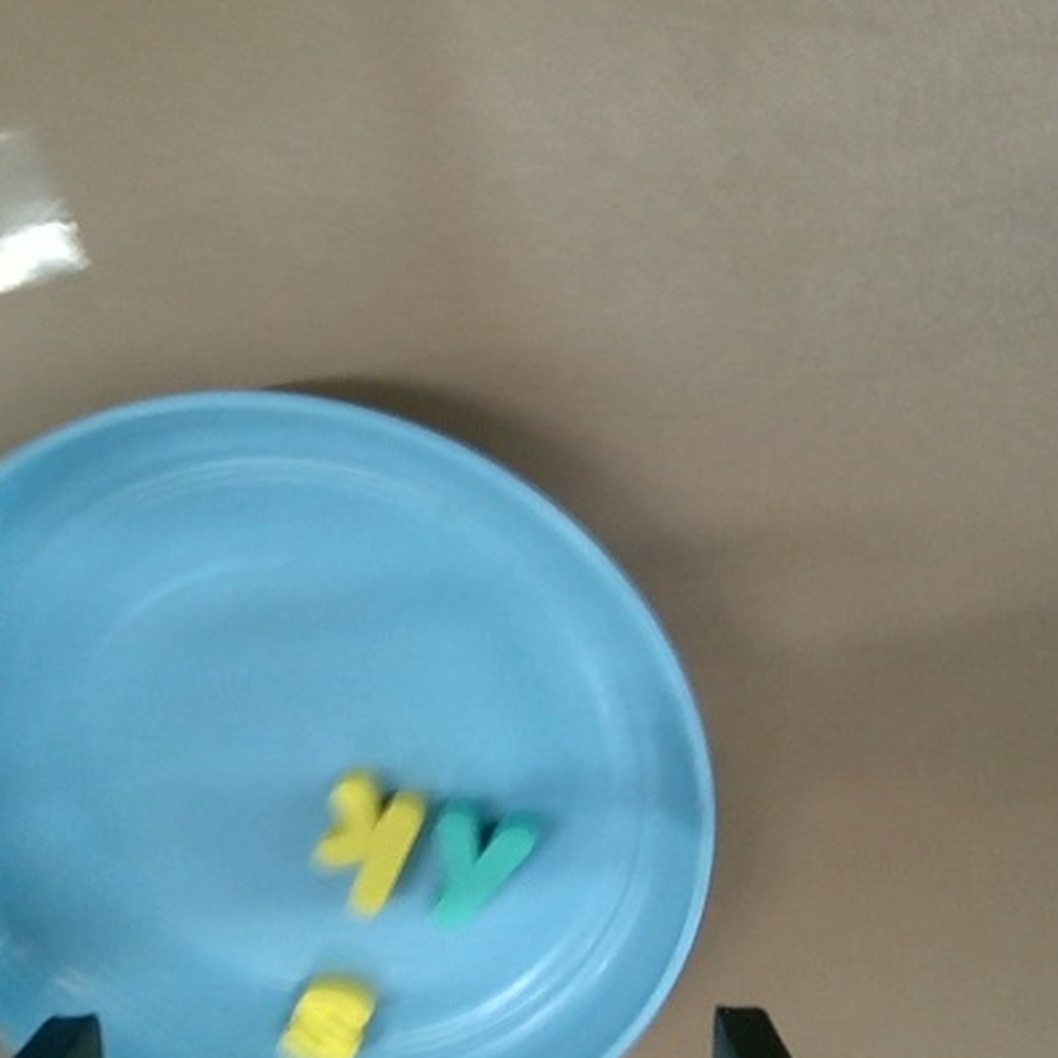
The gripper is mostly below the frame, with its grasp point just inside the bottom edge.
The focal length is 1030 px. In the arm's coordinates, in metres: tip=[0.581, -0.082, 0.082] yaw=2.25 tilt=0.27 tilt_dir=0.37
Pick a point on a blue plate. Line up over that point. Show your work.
Blue plate: at (99, 687)
Where the gripper would land: (465, 777)
Offset right in the image ≈ -0.087 m
Offset up in the image ≈ 0.023 m
Image right, in the arm's axes = (cos(yaw), sin(yaw)) = (cos(2.25), sin(2.25)) = (-0.628, 0.778)
Image up, in the arm's axes = (-sin(yaw), cos(yaw)) = (-0.778, -0.628)
Move = offset right × image right + offset up × image up = -0.087 × (-0.628, 0.778) + 0.023 × (-0.778, -0.628) = (0.037, -0.082) m
New position = tip + move = (0.581, -0.082) + (0.037, -0.082) = (0.618, -0.164) m
Distance to move = √(0.037² + (-0.082)²) = 0.090 m
Lined up to begin with (within 0.02 m)? 0.090 ≥ 0.02, so no
